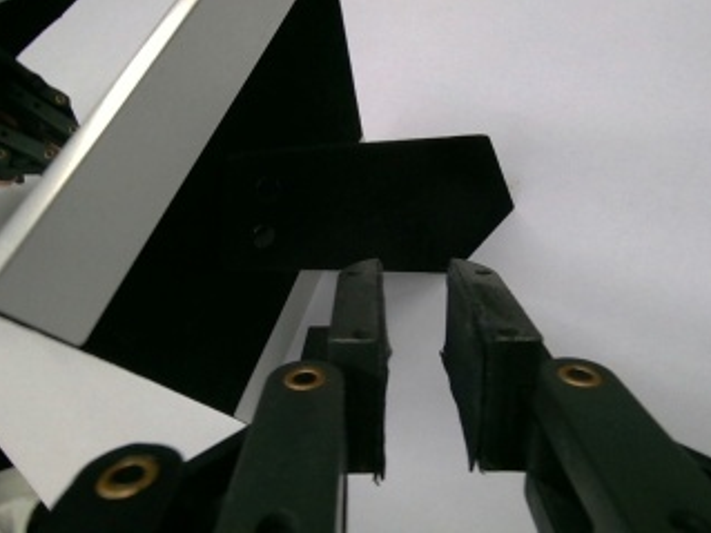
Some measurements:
### Distance of the spot at pixel (687,146) from the lens (cm)?
22.5 cm, roughly.

### Tell me if the spot at pixel (406,190) is farther away than the spot at pixel (460,114). Answer yes or no.
No.

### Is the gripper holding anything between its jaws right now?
No, nothing is between them

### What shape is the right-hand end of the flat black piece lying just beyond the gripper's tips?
It comes to a blunt, angled point.

### Would you say the spot located at (393,204) is behind the spot at pixel (509,166), depth-wise, from the camera's view? Answer yes or no.
No.

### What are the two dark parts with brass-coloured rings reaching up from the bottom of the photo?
The gripper's fingers

